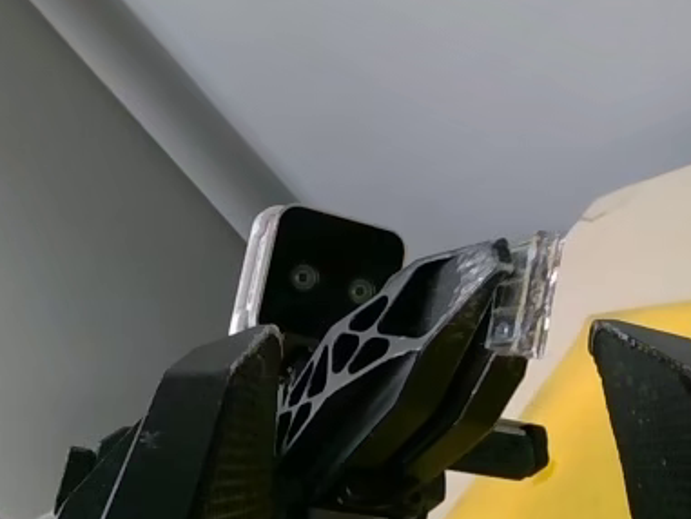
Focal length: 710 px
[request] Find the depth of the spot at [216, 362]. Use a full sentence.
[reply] The camera sees the spot at [216, 362] at a depth of 3.2 in.
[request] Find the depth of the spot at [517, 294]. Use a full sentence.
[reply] The camera sees the spot at [517, 294] at a depth of 4.0 in.
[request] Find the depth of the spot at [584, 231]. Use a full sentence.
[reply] The camera sees the spot at [584, 231] at a depth of 31.6 in.
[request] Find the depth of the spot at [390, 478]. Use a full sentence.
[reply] The camera sees the spot at [390, 478] at a depth of 5.4 in.
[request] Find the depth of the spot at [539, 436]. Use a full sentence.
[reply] The camera sees the spot at [539, 436] at a depth of 7.2 in.
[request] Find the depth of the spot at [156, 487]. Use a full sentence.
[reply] The camera sees the spot at [156, 487] at a depth of 2.5 in.
